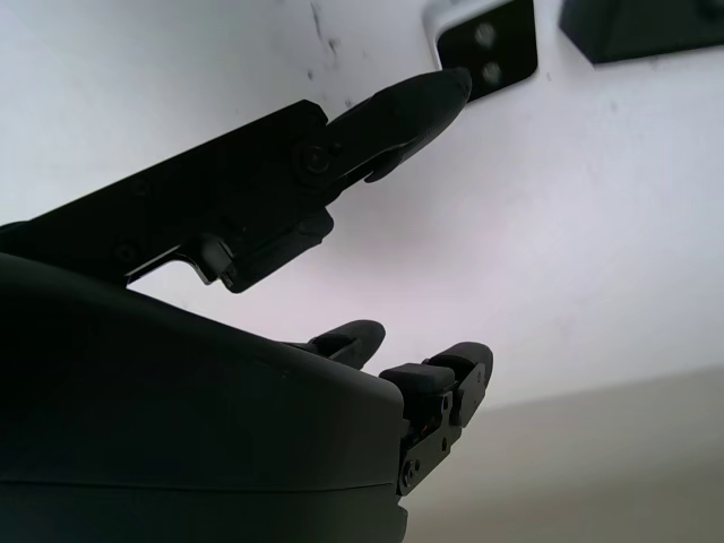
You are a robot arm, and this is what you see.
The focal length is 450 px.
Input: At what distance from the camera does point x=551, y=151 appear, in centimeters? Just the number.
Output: 25.4
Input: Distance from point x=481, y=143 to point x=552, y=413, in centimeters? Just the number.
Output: 49.0
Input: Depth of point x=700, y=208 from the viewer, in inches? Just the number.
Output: 12.6
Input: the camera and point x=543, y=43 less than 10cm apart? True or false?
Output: false
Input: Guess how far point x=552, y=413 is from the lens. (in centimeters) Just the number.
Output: 60.9
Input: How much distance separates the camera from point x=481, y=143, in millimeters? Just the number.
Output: 243
